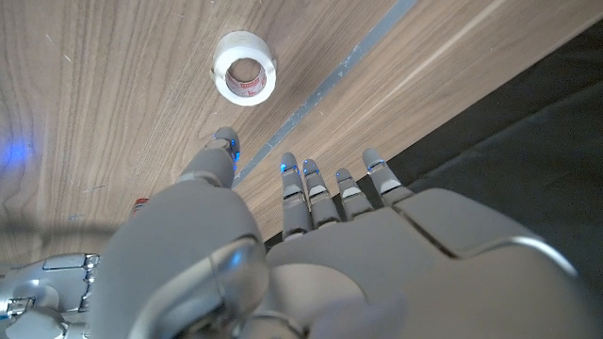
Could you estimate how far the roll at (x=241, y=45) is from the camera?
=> 19.9 centimeters
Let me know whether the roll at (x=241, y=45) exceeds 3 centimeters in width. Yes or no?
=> yes
